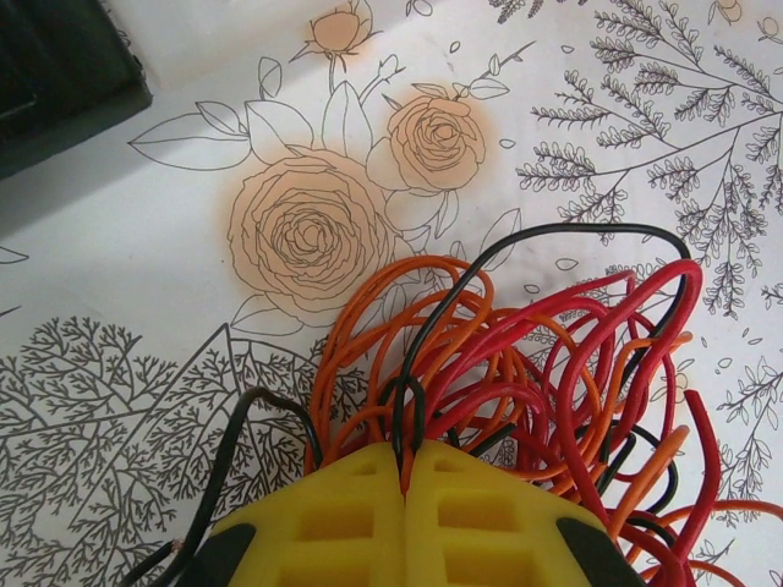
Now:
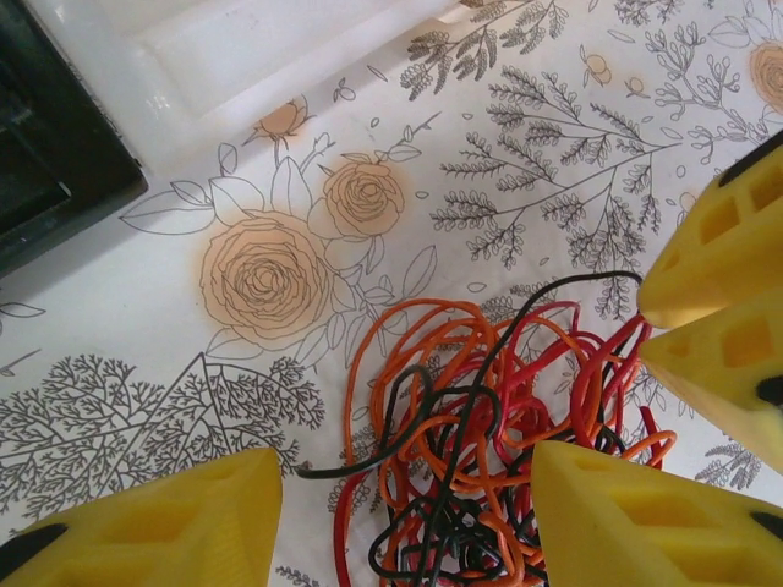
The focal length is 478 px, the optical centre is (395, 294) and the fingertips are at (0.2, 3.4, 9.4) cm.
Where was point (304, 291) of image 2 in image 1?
[357, 254]
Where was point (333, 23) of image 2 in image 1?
out of view
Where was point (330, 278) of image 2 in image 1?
[391, 240]
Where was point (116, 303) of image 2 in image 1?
[120, 253]
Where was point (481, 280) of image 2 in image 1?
[572, 256]
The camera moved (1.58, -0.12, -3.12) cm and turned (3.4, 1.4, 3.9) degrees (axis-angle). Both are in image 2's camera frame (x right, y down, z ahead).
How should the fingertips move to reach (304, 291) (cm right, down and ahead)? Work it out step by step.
In image 1: (357, 254)
Lens distortion: small
With the camera's turn undone = (357, 254) rotated by (-3.4, -1.4, -3.9) degrees = (344, 285)
Parallax in x = 344 − 304 = 40 px
Pixels from centre = 344 − 395 = -51 px
Depth = (focal length × move right − pixels from centre × move ahead) ÷ parallax = (478 × 1.58 − (-51) × (-3.12)) ÷ 40 = (755.24 − 159.12) ÷ 40 = 596.12 ÷ 40 = 14.9 cm
Right of the camera = (x − centre x) × depth ÷ focal length = (304 − 395) × 14.9 ÷ 478 = -2.8 cm
Down from the camera = (y − centre y) × depth ÷ focal length = (291 − 294) × 14.9 ÷ 478 = -0.1 cm
From the fingertips = (right, down, depth) − fingertips = (-2.8, -0.1, 14.9) − (0.2, 3.4, 9.4) = (-3.0, -3.5, 5.5) cm
Between the fingers? no
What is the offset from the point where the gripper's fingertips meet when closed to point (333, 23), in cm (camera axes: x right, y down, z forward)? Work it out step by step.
In image 1: out of view, so can't triangulate
Depth ≈ 12.2 cm
Right of the camera = (x − centre x) × depth ÷ focal length = (333 − 395) × 12.2 ÷ 478 = -1.6 cm
Down from the camera = (y − centre y) × depth ÷ focal length = (23 − 294) × 12.2 ÷ 478 = -6.9 cm
From the fingertips = (right, down, depth) − fingertips = (-1.6, -6.9, 12.2) − (0.2, 3.4, 9.4) = (-1.8, -10.3, 2.8) cm
Between the fingers? no
